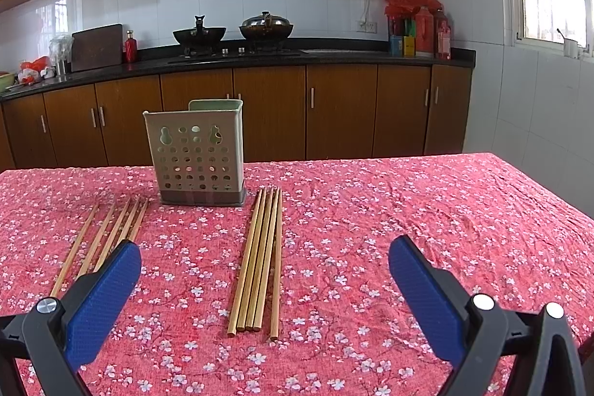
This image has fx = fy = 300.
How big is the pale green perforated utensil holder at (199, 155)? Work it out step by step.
Actual size ~ 15.0 cm
Edges: (192, 101), (196, 205)
Size in the image = sqrt((196 - 192)**2 + (205 - 101)**2) = 104 px
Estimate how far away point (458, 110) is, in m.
1.614
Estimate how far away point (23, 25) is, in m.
1.596
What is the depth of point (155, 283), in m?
0.270
